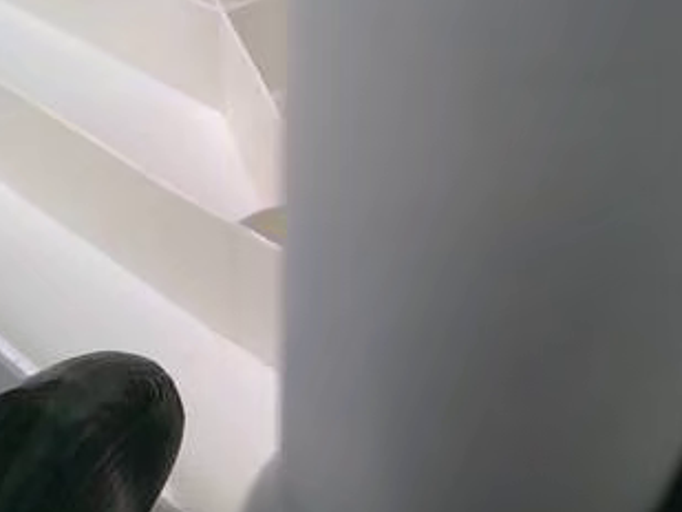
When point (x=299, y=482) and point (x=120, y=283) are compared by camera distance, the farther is point (x=120, y=283).
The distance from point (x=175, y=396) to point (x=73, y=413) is 0.013 m.
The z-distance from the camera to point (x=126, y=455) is 0.076 m.
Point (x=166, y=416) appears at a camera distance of 0.083 m.
